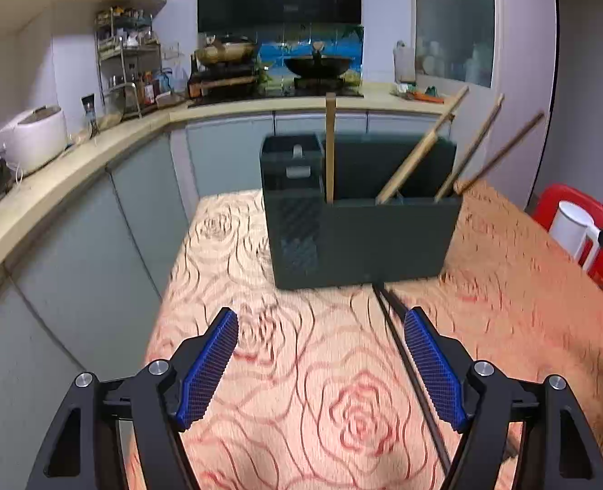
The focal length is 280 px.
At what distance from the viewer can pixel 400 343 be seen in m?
0.255

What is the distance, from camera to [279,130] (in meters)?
1.026

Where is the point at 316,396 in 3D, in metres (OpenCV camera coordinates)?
(0.012, 0.131, 0.219)

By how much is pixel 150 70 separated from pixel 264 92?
2.397ft

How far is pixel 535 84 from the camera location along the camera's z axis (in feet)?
2.023

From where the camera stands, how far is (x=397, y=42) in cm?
120.4

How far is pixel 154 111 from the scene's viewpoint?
3.704ft

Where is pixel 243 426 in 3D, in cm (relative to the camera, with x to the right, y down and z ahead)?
(-5.1, 15.1, 19.6)

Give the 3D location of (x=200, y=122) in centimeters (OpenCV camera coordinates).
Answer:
(-41.0, -48.2, 98.9)

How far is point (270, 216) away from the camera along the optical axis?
26.3cm

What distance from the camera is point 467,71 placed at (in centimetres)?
81.1

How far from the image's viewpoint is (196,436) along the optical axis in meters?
0.185

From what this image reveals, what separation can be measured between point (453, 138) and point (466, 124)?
11.5 cm

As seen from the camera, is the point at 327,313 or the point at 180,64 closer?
the point at 327,313

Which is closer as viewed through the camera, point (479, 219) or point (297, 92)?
point (479, 219)

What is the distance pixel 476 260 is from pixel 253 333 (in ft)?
1.037

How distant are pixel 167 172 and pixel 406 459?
3.825 ft

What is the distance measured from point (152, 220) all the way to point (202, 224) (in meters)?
0.579

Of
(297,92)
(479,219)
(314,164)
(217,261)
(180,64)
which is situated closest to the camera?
(314,164)

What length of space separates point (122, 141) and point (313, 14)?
3.637 feet

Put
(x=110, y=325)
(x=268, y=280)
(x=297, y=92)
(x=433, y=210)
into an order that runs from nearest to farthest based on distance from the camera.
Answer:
1. (x=433, y=210)
2. (x=268, y=280)
3. (x=110, y=325)
4. (x=297, y=92)

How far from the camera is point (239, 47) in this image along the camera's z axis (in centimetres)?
97.4

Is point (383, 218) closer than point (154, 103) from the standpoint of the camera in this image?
Yes
